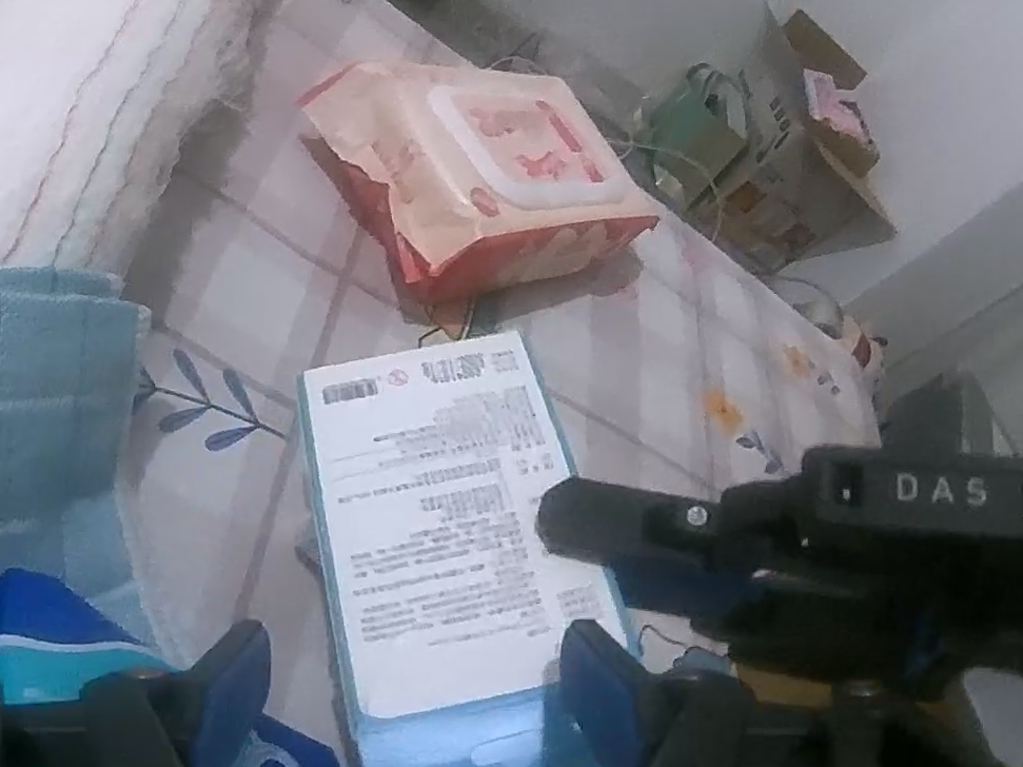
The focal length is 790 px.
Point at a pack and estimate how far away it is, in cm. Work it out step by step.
Pixel: (453, 568)
Edges: (328, 609), (567, 559)
Size in the image = sqrt((567 - 328)^2 + (609 - 559)^2) = 244 px
Physical size: about 5.6 cm
Depth = focal length * physical size / size in the image = 790 * 5.6 / 244 = 18.1 cm
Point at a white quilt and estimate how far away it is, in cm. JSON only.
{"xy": [113, 51], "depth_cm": 22.2}
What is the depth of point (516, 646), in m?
0.17
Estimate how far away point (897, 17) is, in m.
1.36
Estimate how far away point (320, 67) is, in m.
0.37
